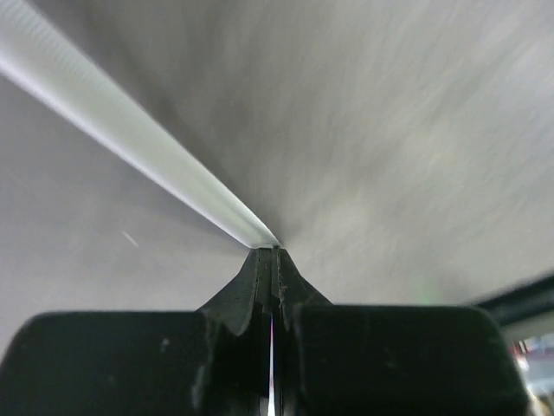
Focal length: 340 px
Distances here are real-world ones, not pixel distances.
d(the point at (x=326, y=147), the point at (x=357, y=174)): 1.8 centimetres
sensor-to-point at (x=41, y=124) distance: 8.9 centimetres
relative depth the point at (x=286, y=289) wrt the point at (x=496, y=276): -11.3 centimetres
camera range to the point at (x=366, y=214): 13.7 centimetres
